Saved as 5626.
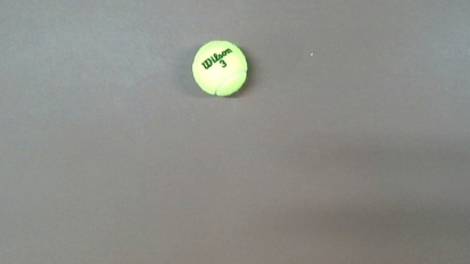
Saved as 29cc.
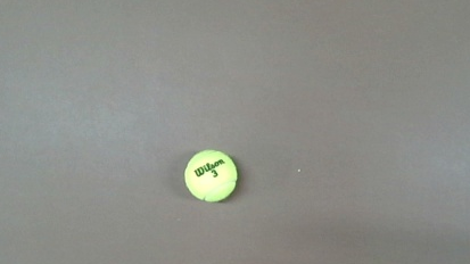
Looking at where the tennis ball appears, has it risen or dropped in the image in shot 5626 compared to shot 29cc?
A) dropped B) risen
B)
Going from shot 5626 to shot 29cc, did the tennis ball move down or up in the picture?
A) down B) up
A)
